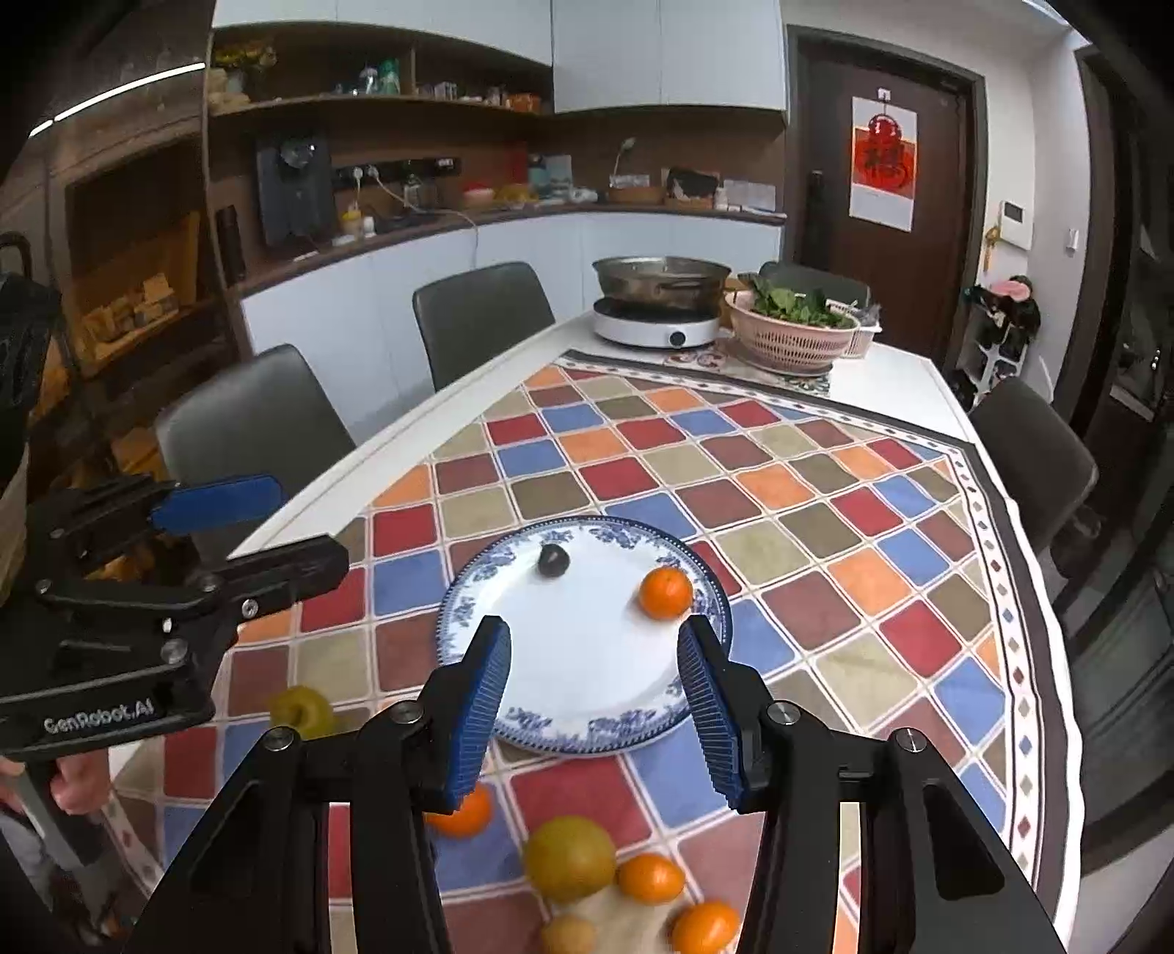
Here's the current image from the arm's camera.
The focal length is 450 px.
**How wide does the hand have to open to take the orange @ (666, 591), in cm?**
3.8

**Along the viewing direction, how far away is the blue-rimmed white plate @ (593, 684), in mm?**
289

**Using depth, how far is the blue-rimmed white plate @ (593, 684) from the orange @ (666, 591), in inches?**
3.3

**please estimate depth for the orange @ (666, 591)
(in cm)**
31.5

